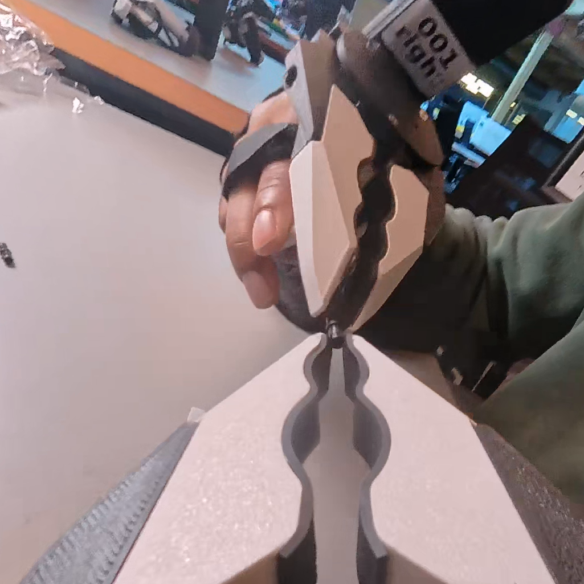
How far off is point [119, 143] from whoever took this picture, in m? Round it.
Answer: About 0.56 m.
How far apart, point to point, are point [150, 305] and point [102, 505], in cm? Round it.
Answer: It's about 25 cm.
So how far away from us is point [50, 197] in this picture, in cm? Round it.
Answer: About 39 cm.
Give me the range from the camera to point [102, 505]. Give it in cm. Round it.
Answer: 8 cm, roughly.
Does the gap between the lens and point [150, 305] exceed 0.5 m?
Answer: no
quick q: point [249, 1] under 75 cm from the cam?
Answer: no
